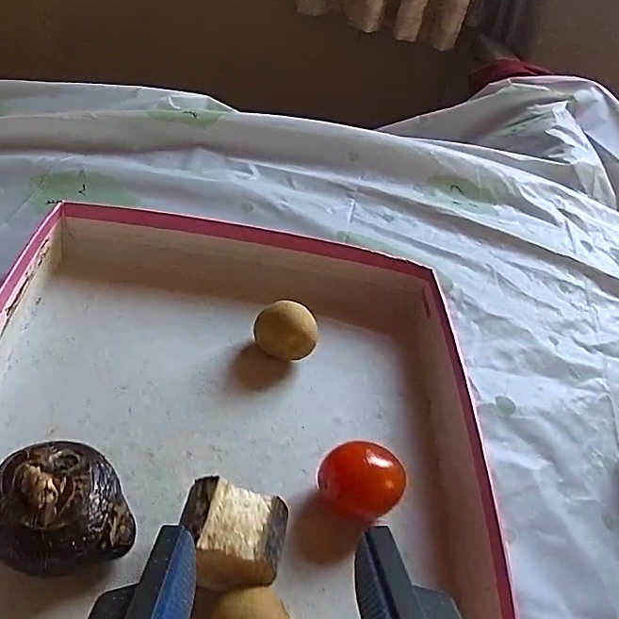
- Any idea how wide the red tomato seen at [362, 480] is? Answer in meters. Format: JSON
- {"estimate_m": 0.030}
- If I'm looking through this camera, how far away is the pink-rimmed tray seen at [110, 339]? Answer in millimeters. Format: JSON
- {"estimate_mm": 239}
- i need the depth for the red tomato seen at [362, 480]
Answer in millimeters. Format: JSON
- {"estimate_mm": 190}
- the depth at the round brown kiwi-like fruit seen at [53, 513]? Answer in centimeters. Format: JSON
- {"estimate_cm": 15.5}
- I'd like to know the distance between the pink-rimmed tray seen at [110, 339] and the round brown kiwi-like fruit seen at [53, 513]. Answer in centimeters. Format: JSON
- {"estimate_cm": 10.1}
